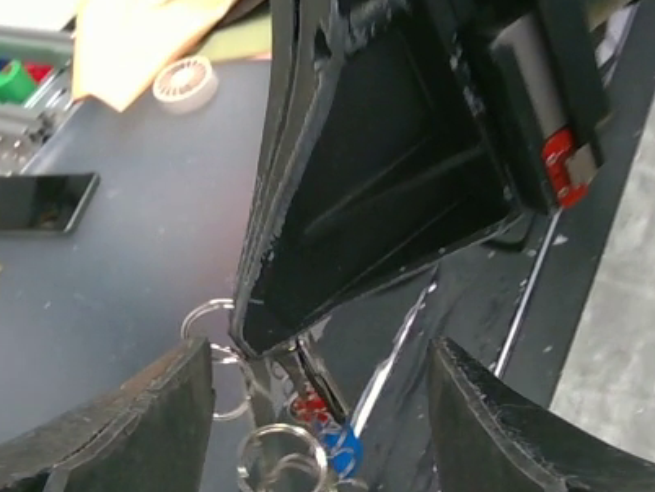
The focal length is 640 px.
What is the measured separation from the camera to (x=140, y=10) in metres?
0.682

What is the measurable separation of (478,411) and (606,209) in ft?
1.308

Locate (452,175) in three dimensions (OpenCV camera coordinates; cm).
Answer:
(3.1, -1.8, 16.0)

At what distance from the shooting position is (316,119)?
14.1cm

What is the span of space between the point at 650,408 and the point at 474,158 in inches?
11.13

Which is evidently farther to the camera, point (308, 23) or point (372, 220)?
point (372, 220)

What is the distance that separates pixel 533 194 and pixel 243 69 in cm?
53.9

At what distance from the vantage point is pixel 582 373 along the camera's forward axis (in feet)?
1.262

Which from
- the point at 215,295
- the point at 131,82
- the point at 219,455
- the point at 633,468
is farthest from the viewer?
the point at 131,82

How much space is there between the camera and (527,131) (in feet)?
0.466

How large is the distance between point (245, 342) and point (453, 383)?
0.072 metres

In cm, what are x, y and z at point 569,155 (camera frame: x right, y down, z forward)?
(5.6, -2.1, 14.8)

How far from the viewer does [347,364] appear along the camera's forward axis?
42.5 cm

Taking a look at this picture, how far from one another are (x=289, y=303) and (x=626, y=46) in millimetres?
493

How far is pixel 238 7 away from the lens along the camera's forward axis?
70.6 cm

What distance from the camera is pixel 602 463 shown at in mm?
74

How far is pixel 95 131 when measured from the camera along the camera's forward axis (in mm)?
657

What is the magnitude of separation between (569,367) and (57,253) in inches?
16.99

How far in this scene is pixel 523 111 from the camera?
14.0 centimetres

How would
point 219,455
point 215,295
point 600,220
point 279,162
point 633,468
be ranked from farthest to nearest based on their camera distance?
1. point 215,295
2. point 600,220
3. point 219,455
4. point 279,162
5. point 633,468

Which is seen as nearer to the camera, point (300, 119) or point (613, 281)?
point (300, 119)

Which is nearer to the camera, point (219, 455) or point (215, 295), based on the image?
point (219, 455)

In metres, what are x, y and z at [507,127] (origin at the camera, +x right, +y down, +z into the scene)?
(0.041, -0.027, 0.144)
